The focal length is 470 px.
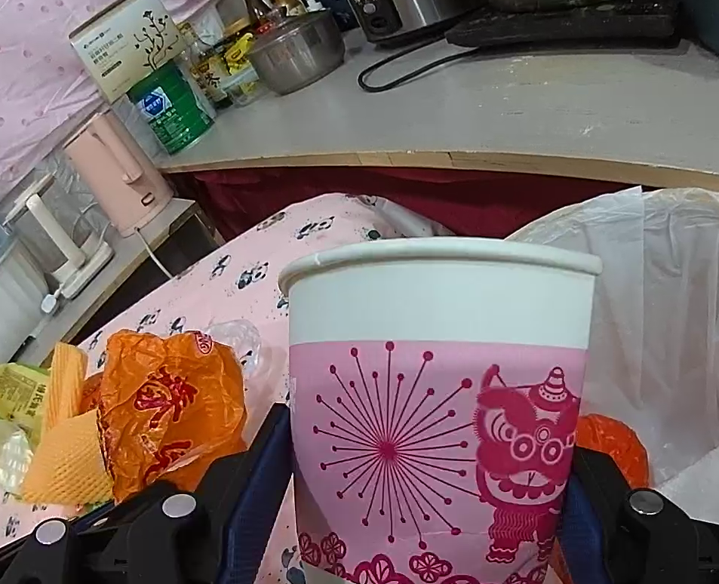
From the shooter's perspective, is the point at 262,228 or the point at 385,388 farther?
the point at 262,228

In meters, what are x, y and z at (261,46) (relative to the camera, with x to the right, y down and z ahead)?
(-0.188, -0.443, 0.755)

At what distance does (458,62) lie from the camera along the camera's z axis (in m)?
0.524

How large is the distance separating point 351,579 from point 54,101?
1.172m

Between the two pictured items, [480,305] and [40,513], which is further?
[40,513]

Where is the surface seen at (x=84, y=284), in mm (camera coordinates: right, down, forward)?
(-537, -15, 798)

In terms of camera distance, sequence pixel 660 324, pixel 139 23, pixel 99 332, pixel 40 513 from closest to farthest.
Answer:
pixel 660 324
pixel 40 513
pixel 99 332
pixel 139 23

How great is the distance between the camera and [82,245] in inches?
32.26

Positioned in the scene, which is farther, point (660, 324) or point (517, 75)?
point (517, 75)

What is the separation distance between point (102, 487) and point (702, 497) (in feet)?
1.336

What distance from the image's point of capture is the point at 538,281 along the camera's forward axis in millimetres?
83

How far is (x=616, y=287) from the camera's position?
0.281 meters

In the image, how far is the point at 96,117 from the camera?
71.2 cm

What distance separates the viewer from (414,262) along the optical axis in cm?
8.7

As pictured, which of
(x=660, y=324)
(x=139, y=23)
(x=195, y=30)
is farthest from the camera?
(x=195, y=30)

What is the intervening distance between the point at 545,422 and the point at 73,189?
1.150 meters

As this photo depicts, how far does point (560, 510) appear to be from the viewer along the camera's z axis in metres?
0.087

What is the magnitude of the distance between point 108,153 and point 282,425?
862 millimetres

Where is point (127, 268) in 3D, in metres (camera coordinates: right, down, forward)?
(-0.410, -0.041, 0.754)

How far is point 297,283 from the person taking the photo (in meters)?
0.108

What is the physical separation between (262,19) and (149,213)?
573 mm

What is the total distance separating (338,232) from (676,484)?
33.5cm

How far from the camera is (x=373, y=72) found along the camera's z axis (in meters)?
0.644
